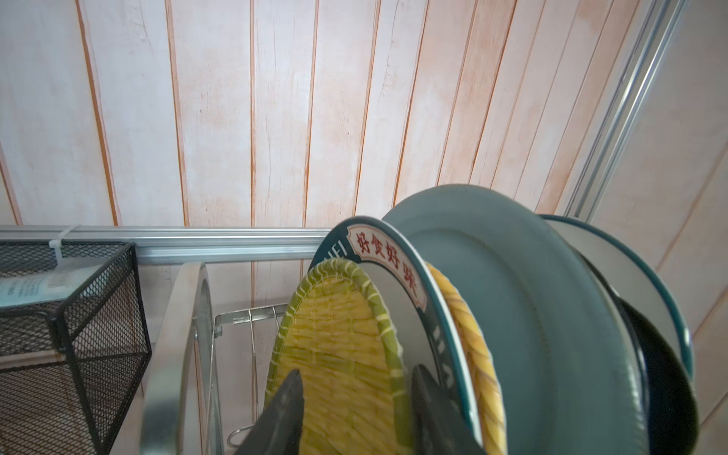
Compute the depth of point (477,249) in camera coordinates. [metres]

0.162 m

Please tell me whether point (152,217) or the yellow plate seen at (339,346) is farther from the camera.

Point (152,217)

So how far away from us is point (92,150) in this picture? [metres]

0.255 m

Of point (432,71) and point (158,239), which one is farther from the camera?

Point (432,71)

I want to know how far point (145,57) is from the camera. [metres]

0.247 m

